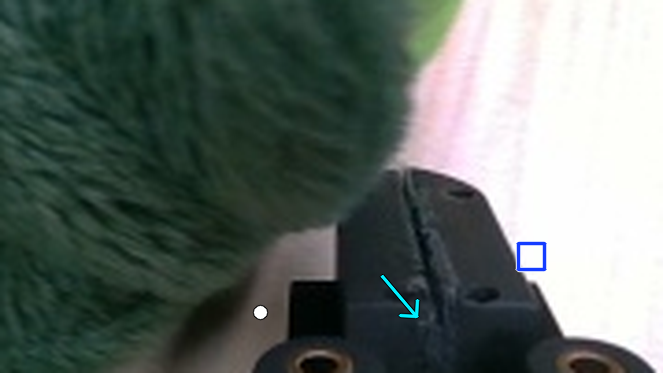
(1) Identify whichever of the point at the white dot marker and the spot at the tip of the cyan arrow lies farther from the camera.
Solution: The point at the white dot marker
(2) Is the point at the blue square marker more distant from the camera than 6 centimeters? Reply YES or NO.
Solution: YES
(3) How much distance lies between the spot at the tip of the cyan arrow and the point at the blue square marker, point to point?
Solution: 5.7 centimeters
